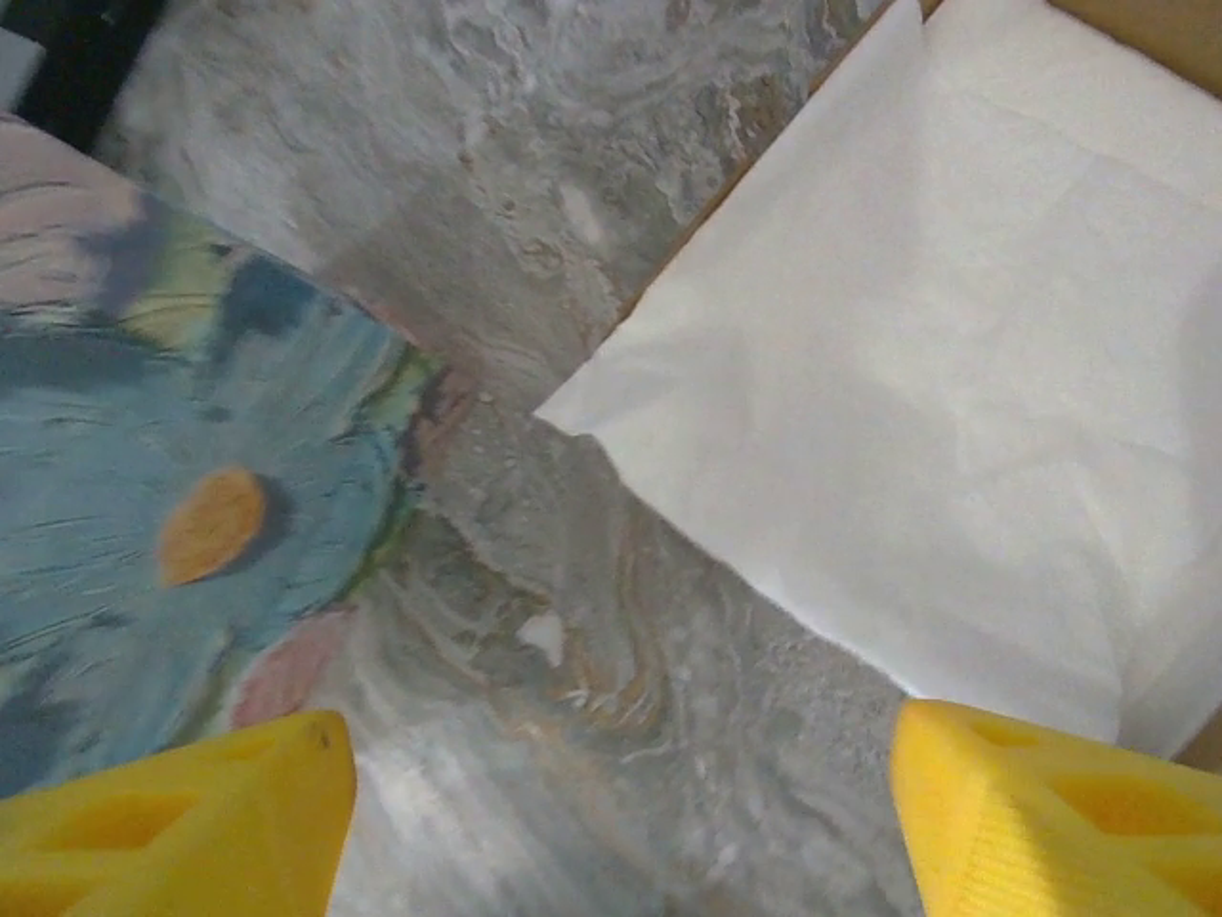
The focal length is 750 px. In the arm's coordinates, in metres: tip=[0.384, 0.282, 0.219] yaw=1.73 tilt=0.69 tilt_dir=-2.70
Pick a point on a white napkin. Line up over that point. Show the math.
White napkin: at (919, 383)
Spot straight below the gripper: (739, 659)
Gap right in the picture ≈ 0.068 m
Gap up in the picture ≈ 0.089 m
Picture right, in the arm's axes = (cos(yaw), sin(yaw)) = (cos(1.73), sin(1.73)) = (-0.159, 0.987)
Picture up, in the arm's axes = (-sin(yaw), cos(yaw)) = (-0.987, -0.159)
Move = gap right × picture right + gap up × picture up = 0.068 × (-0.159, 0.987) + 0.089 × (-0.987, -0.159) = (-0.099, 0.053) m
Goal = tip + move = (0.384, 0.282) + (-0.099, 0.053) = (0.285, 0.335) m
Length of the move = √((-0.099)² + 0.053²) = 0.112 m
Lined up before moving (within 0.02 m)? 0.112 ≥ 0.02, so no
